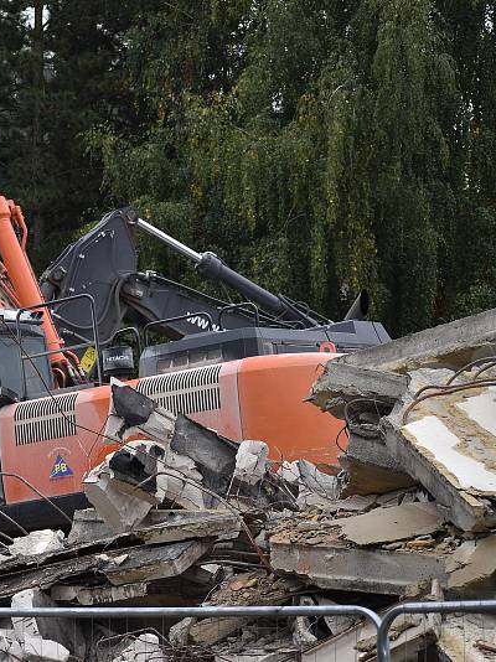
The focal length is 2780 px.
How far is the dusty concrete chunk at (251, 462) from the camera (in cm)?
1892.2
